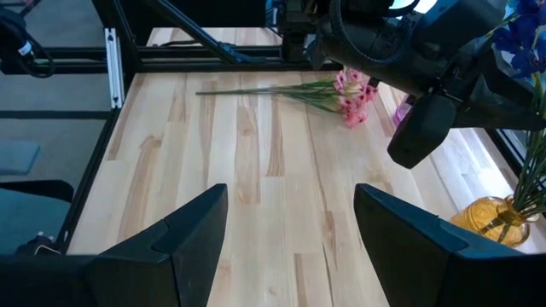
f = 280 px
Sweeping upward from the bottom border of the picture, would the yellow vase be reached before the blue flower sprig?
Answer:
yes
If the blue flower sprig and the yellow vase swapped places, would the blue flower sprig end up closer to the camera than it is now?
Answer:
no
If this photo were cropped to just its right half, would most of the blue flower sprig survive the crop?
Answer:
yes
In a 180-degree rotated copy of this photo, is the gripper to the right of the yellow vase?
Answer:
yes
